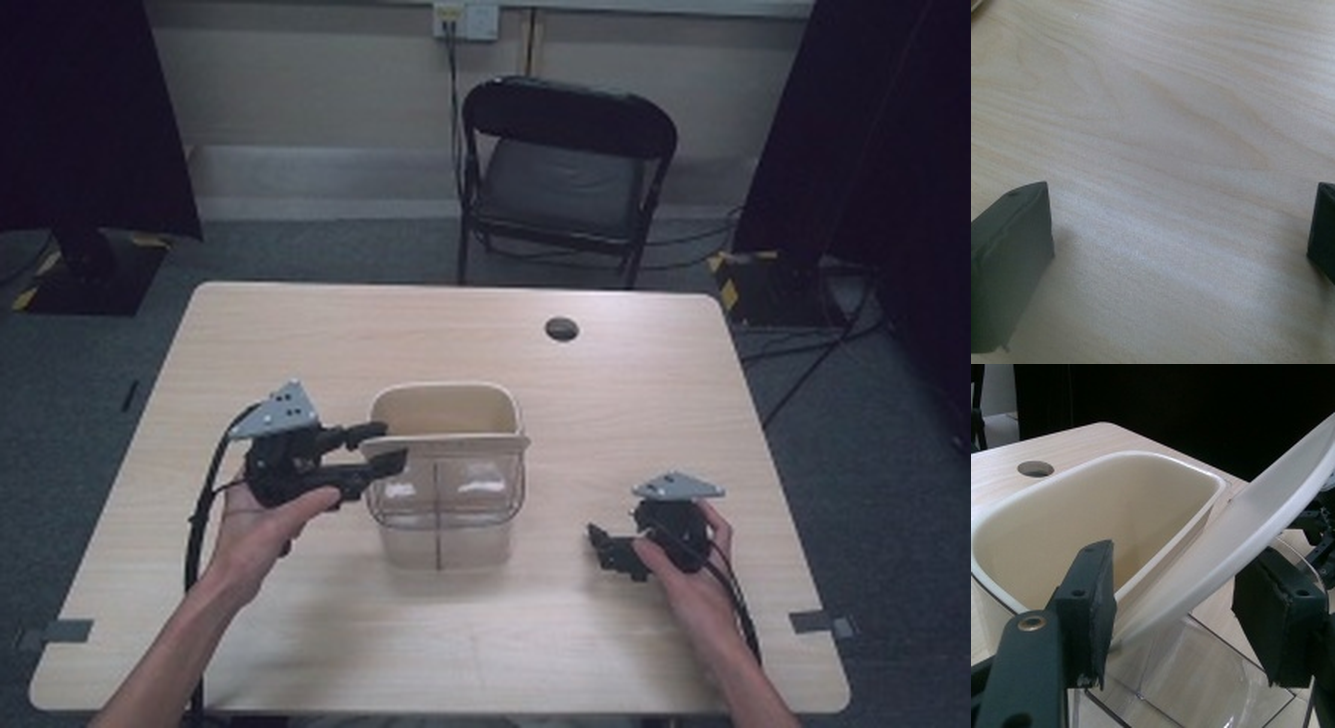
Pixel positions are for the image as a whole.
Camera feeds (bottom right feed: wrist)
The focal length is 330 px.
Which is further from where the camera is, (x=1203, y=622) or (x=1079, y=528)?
(x=1203, y=622)

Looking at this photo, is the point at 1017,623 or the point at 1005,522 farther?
the point at 1005,522

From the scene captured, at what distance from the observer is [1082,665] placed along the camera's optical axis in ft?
0.249

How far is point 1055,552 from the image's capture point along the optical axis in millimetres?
194

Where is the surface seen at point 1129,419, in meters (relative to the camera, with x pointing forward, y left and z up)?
(1.141, 0.083, 0.441)

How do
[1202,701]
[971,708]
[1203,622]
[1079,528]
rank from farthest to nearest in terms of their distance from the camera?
[1203,622]
[1202,701]
[1079,528]
[971,708]

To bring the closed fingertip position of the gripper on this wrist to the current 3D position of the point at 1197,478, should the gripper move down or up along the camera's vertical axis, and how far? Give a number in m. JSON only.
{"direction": "up", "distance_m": 0.052}

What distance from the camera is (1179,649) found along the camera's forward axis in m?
0.273

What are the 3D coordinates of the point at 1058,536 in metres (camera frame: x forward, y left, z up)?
(0.191, 0.056, 0.006)

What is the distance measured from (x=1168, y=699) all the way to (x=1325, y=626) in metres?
0.191

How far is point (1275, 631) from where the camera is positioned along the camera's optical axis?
0.080 m

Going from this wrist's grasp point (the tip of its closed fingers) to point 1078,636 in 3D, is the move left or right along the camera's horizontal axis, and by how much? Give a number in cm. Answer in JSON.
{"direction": "left", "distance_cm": 2.3}

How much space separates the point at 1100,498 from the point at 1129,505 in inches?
1.16

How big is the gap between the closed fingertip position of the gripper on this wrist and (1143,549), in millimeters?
142

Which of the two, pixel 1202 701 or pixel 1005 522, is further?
pixel 1202 701

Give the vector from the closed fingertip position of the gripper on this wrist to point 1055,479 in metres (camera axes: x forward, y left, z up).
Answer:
(0.062, 0.059, 0.043)

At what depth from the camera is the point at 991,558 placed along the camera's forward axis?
5.72 inches

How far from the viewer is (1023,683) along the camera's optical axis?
53mm

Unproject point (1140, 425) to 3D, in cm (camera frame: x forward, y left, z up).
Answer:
(112.2, 4.5, 41.2)

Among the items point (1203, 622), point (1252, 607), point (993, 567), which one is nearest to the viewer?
point (1252, 607)

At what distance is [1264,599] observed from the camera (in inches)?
3.35

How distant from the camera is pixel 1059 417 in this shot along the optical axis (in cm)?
135.9

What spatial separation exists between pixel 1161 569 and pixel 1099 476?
0.088 meters

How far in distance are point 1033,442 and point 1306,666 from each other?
1.760 ft

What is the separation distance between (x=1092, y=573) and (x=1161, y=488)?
156mm

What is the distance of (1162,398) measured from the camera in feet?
3.343
